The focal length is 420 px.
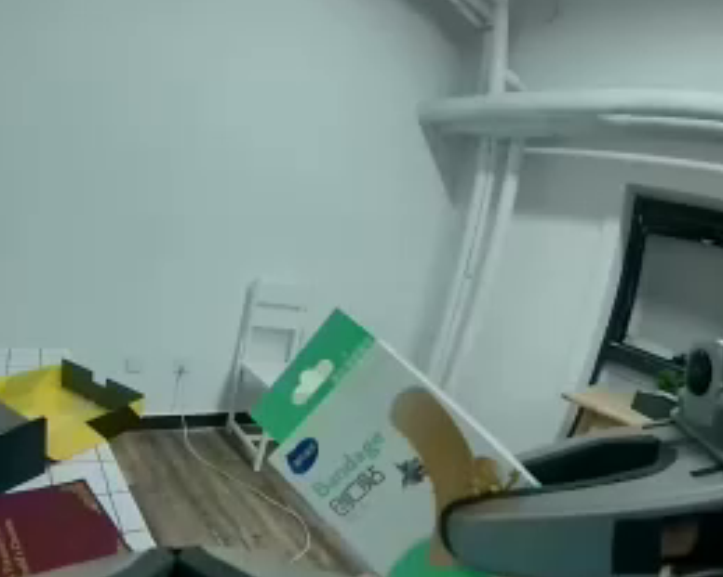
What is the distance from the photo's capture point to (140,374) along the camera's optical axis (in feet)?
5.74

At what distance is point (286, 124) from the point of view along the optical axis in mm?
2089

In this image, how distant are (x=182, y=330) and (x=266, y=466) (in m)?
0.81

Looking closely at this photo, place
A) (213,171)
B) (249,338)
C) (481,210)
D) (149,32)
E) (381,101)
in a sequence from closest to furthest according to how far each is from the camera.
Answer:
(149,32) → (213,171) → (249,338) → (381,101) → (481,210)

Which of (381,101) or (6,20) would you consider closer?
(6,20)

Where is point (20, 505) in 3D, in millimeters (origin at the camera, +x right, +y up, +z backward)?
(-282, -195, -253)

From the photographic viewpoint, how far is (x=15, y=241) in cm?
118.9

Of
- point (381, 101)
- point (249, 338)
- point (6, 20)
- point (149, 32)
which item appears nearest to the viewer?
point (6, 20)

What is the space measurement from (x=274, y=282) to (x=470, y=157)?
6.038 feet

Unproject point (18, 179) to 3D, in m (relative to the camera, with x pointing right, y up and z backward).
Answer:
(-1.176, 0.453, -1.166)

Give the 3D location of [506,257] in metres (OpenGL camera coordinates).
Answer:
(0.919, 0.198, -2.891)

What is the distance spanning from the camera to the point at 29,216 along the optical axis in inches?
48.04

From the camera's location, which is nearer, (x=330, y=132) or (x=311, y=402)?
(x=311, y=402)

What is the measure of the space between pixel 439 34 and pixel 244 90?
5.534 ft

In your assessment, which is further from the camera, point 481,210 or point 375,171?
point 481,210

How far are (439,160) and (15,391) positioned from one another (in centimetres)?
300.2

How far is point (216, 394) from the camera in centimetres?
210.7

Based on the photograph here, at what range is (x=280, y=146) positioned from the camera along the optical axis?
208.6 centimetres

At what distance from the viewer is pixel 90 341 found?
59.65 inches

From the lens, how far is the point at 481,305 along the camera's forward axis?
9.647 ft

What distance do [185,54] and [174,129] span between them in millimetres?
341

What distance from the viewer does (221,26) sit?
1.73m

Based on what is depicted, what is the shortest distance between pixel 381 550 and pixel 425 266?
306.7 centimetres
